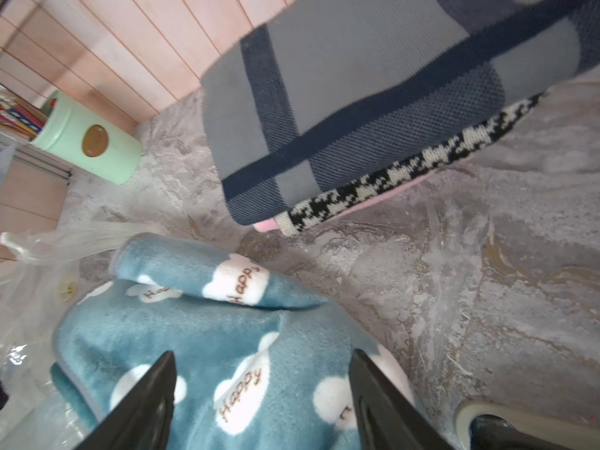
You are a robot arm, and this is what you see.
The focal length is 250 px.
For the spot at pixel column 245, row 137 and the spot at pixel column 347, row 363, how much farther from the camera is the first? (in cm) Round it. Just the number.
7
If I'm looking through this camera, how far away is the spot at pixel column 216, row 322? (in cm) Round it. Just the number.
21
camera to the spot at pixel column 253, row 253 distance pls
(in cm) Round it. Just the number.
31
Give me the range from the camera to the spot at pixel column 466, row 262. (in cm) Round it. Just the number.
23
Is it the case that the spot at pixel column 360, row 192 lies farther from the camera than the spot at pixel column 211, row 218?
nope
